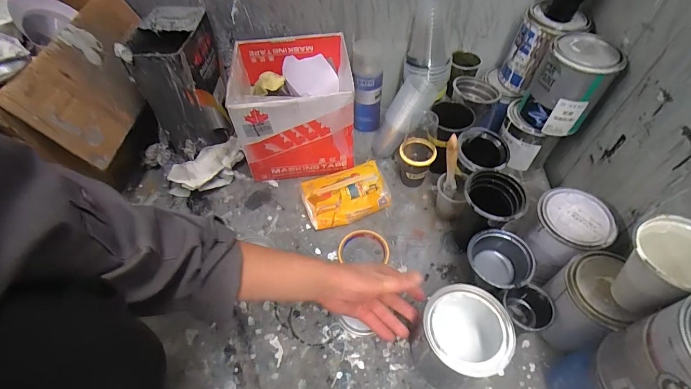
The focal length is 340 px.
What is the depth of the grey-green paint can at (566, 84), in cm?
58.2
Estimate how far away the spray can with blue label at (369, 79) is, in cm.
74.9
